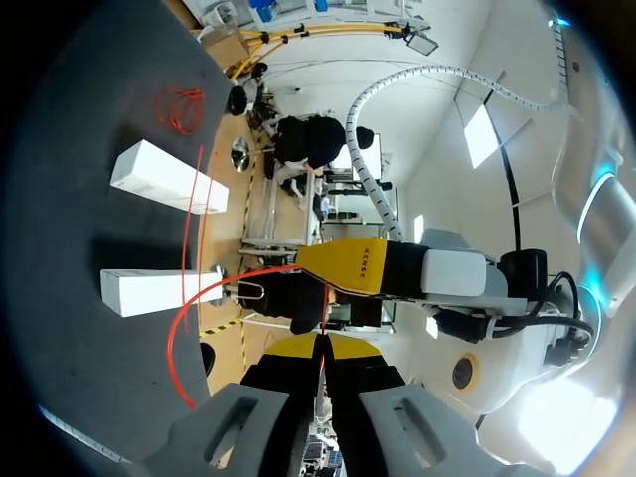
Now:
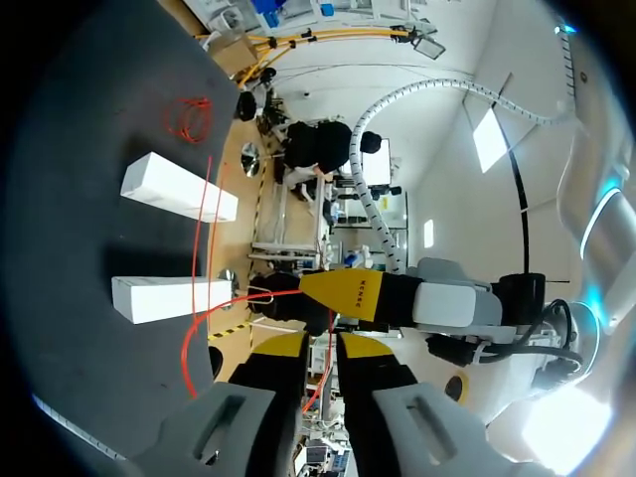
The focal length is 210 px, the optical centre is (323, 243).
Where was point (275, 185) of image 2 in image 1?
[265, 180]
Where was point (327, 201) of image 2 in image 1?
[317, 195]
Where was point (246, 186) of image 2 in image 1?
[237, 180]
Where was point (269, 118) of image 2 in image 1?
[260, 113]
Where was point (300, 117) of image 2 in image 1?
[290, 112]
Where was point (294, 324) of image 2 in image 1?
[283, 320]
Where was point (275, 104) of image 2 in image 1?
[266, 99]
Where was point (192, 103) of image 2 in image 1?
[184, 94]
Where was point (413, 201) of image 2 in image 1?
[404, 196]
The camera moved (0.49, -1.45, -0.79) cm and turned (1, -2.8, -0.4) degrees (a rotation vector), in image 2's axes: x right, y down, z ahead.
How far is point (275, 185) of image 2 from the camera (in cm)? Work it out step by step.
Match in image 1: (265, 180)
Lens distortion: small
Corrected for the turn = (265, 180) rotated by (-1, 2.8, 0.4) degrees = (277, 184)
Shift in x = 277 - 275 = 2 px, too small to triangulate
Depth by eye ~ 266.9 cm
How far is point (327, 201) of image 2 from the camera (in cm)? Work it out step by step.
Match in image 1: (317, 195)
Lens distortion: small
Corrected for the turn = (317, 195) rotated by (-1, 2.8, 0.4) degrees = (328, 199)
Shift in y = 199 - 201 = -2 px, too small to triangulate
Depth by eye ~ 204.6 cm
